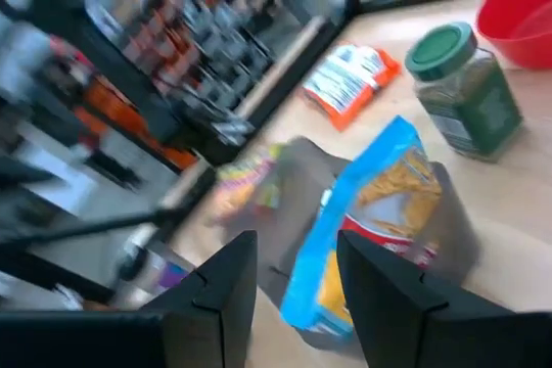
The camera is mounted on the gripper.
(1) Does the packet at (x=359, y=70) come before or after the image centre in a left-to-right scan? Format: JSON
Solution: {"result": "after"}
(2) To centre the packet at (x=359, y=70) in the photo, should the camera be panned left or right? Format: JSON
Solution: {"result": "right"}
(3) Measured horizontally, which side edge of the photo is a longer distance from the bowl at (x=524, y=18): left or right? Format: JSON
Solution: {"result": "left"}
